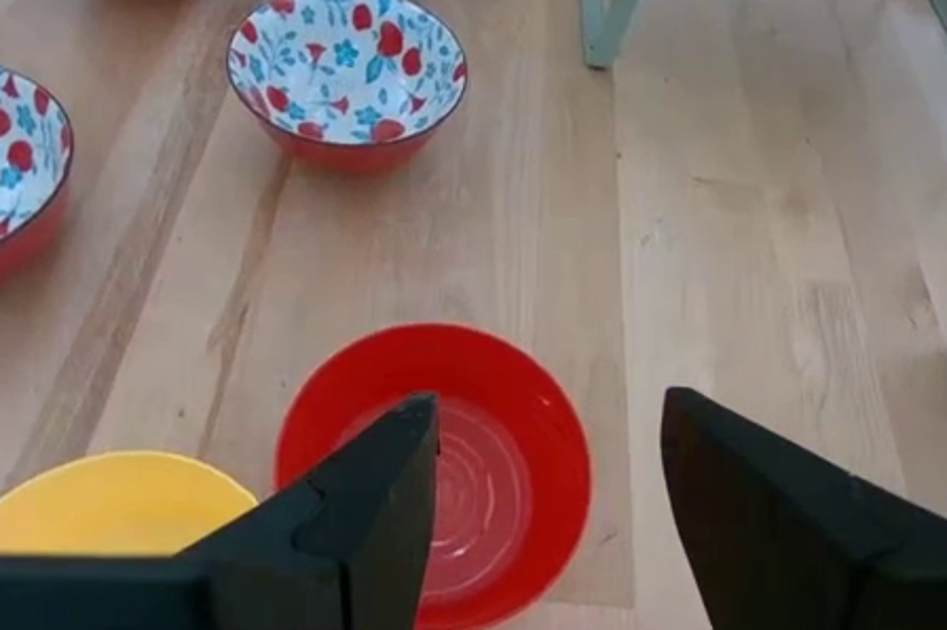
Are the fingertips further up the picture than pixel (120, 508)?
Yep
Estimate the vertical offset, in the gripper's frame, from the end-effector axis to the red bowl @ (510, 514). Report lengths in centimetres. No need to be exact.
13 centimetres down
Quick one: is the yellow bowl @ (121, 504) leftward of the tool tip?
Yep
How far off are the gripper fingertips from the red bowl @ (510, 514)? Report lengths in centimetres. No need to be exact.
~19 centimetres
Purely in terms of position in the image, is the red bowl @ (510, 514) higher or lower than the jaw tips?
Lower
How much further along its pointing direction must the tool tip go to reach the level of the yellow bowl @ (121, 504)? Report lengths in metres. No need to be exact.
~0.11 metres
